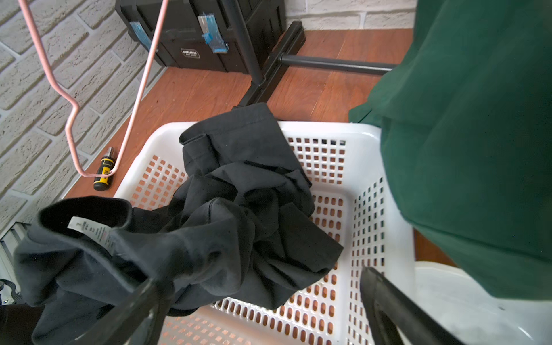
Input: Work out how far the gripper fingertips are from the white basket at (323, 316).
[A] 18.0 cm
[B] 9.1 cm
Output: [A] 18.0 cm
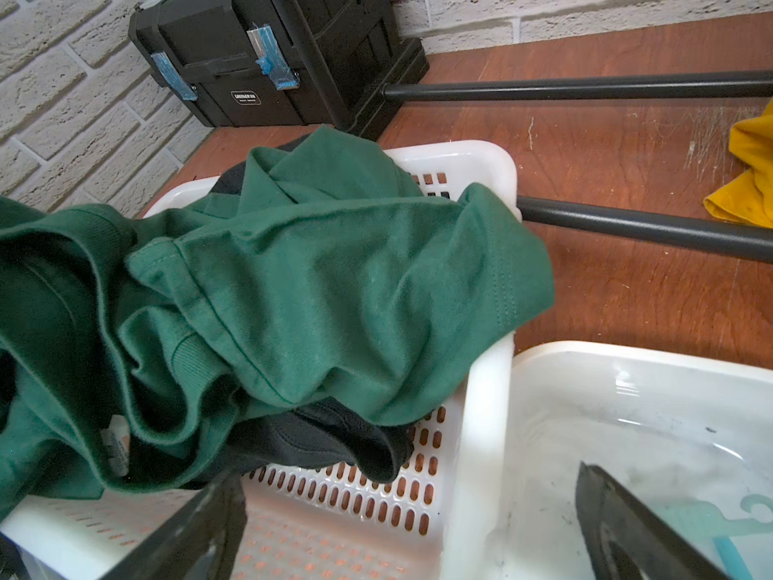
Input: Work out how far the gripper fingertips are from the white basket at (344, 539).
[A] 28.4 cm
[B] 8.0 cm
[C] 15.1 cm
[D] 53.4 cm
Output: [C] 15.1 cm
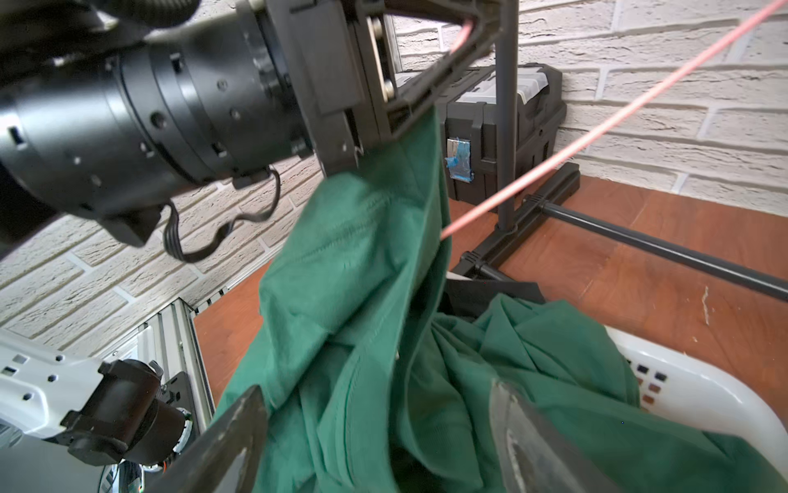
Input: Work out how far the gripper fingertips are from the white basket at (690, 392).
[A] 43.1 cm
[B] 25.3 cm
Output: [B] 25.3 cm
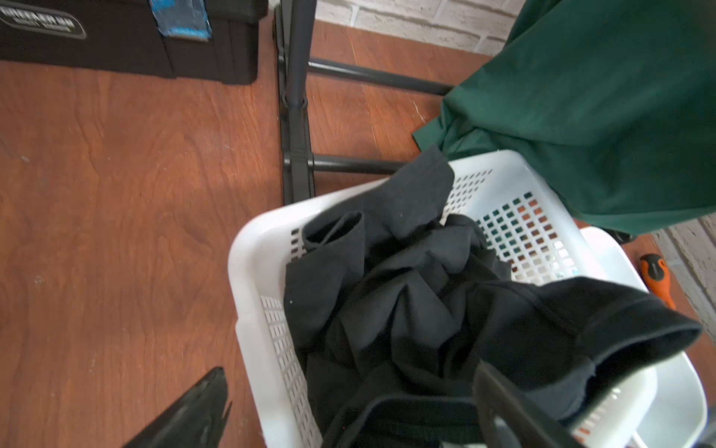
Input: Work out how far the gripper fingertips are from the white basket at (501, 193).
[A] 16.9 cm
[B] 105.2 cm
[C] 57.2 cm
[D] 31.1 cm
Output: [D] 31.1 cm
